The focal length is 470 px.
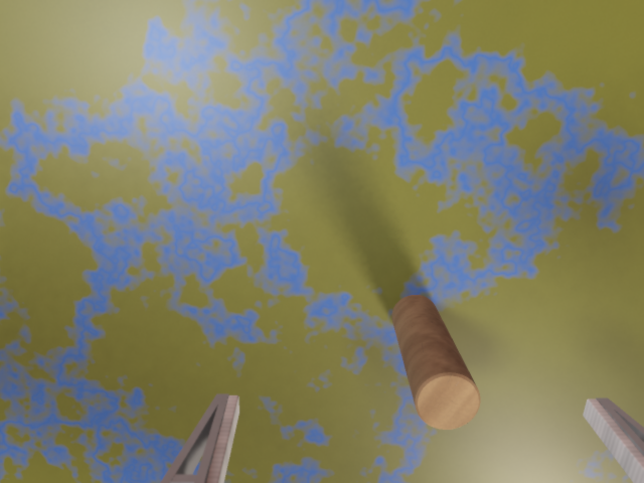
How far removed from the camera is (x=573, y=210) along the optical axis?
19.9cm

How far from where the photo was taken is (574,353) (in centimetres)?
21.6

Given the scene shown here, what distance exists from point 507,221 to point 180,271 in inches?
5.66

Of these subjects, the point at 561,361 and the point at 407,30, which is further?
the point at 561,361

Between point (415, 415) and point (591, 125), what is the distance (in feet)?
0.488

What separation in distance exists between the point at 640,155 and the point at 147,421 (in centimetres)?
25.0

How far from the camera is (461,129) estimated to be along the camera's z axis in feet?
0.630

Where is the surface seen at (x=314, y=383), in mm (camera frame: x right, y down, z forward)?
(-4, 67, 224)

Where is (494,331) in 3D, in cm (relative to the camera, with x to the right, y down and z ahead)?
(7.8, 4.1, 21.4)

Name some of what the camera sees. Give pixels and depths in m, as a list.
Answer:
- cylinder (434, 365): 0.152 m

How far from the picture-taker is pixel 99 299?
21.6cm

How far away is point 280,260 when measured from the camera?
20.9 cm

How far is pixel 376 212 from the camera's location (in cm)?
20.2

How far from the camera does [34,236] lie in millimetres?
210

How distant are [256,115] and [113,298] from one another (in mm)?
106

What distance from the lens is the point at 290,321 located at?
0.216m

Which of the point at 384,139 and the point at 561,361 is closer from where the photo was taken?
the point at 384,139

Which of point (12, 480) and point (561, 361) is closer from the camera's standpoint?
point (561, 361)
